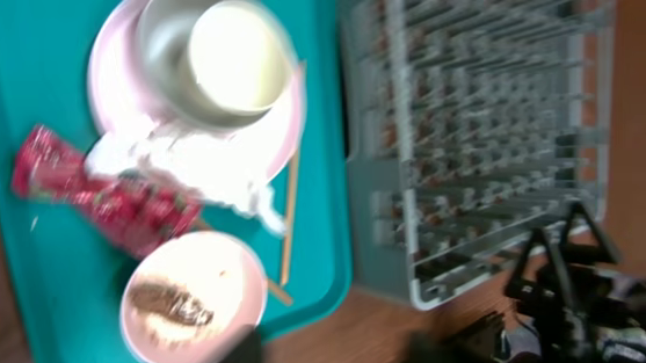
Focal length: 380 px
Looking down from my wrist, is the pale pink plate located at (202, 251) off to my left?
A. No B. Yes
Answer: B. Yes
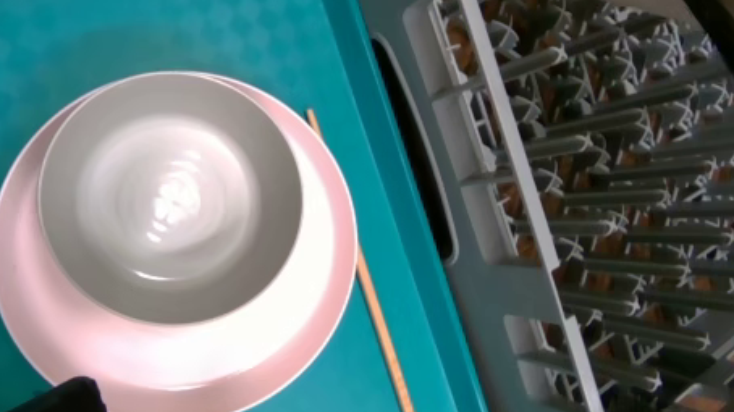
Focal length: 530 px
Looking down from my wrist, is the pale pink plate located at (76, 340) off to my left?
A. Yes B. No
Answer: A. Yes
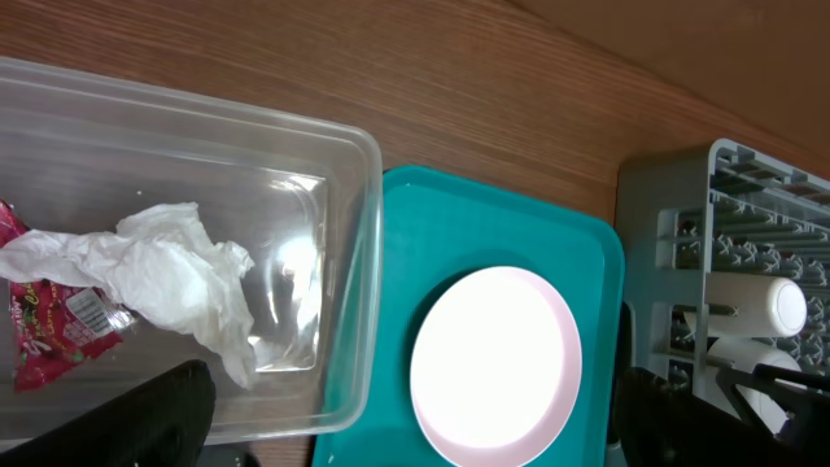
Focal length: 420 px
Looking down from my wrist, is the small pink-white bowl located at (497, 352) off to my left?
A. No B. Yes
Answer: A. No
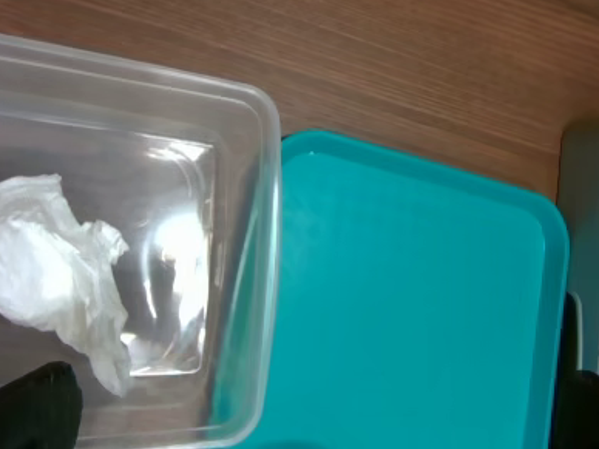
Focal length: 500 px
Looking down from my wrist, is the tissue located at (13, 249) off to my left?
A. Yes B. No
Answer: A. Yes
